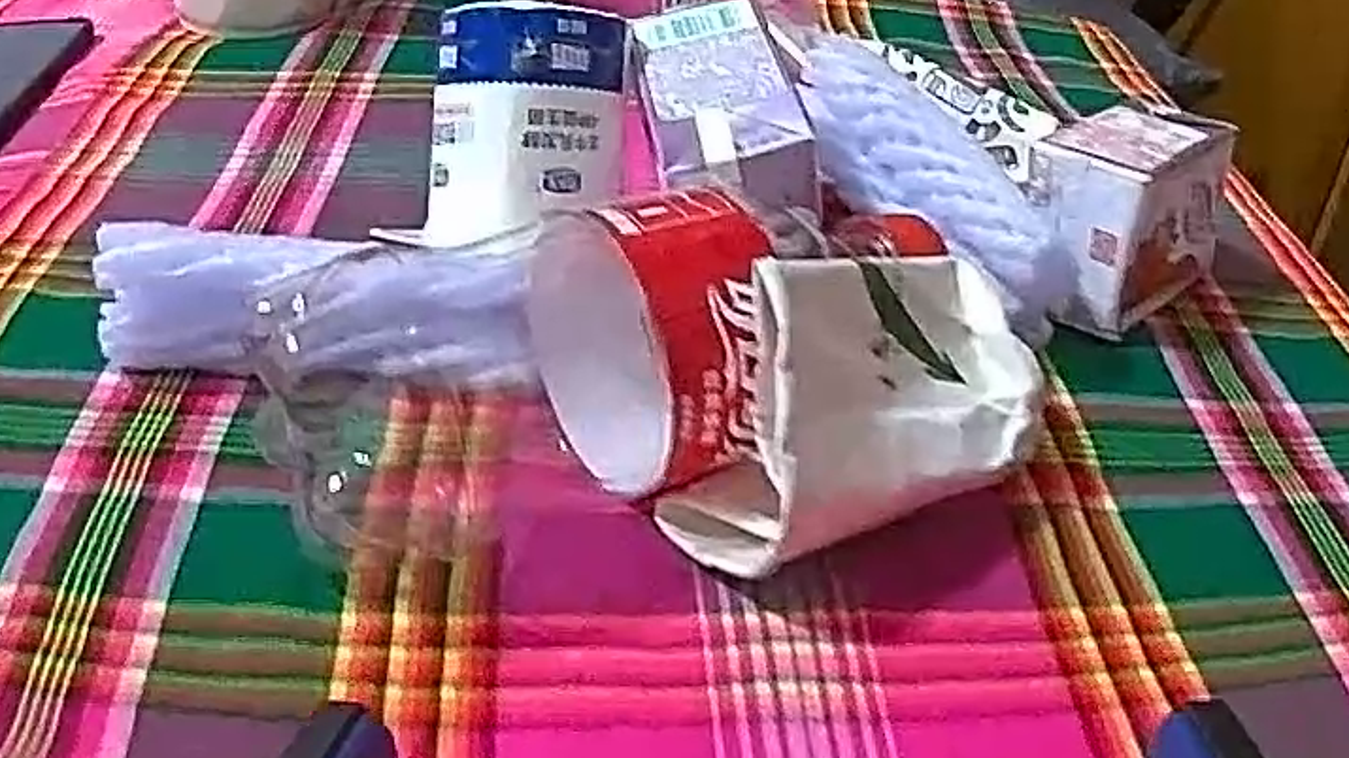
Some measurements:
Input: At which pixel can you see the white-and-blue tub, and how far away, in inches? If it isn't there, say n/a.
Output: x=525, y=121, 10.5in
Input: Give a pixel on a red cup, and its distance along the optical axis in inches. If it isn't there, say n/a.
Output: x=672, y=329, 8.3in
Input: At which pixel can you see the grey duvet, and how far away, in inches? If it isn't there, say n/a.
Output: n/a
